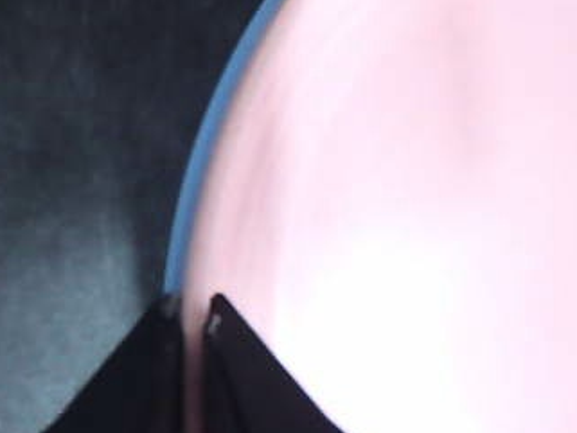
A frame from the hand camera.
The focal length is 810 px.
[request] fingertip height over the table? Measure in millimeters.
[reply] The drop is 38 mm.
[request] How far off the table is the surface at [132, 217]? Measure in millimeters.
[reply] Its height is 0 mm.
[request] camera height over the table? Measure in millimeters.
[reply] It's 153 mm up.
